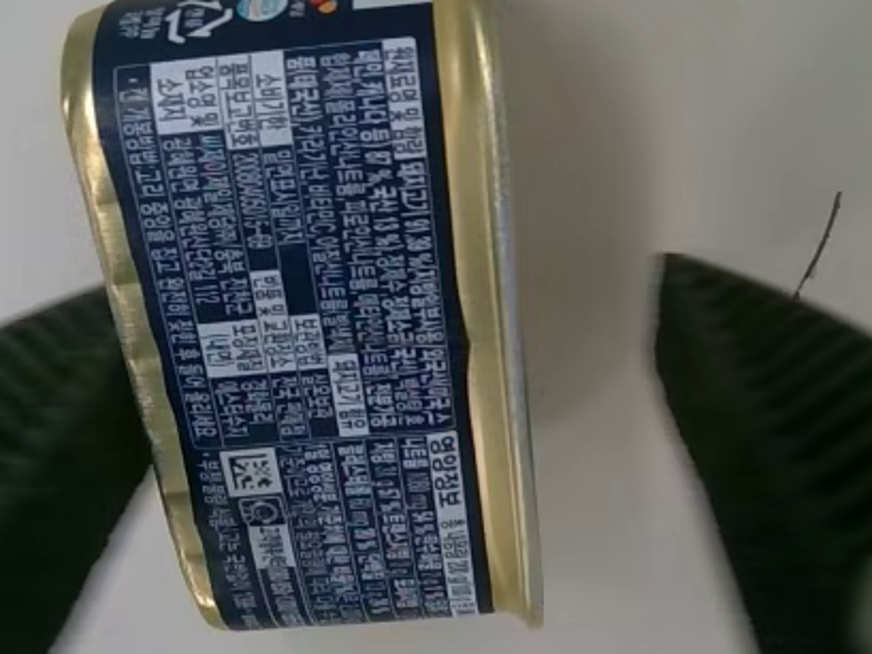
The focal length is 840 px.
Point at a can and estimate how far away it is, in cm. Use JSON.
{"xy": [293, 154], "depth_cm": 9.5}
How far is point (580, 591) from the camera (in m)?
0.186
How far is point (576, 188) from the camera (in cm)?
15.5
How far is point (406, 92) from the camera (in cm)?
9.3
